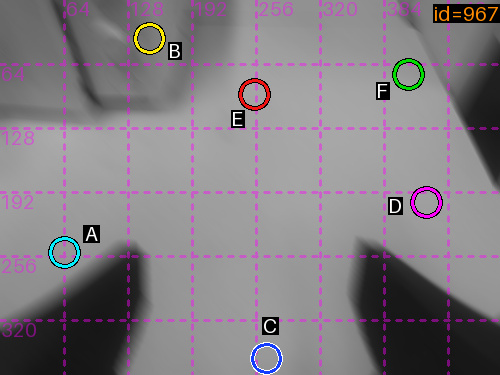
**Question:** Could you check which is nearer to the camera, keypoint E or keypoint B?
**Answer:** keypoint B

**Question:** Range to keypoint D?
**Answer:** 43.7 centimetres

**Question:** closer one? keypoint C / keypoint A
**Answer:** keypoint C

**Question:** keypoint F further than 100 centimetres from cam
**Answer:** no

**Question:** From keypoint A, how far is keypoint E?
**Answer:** 31.5 centimetres

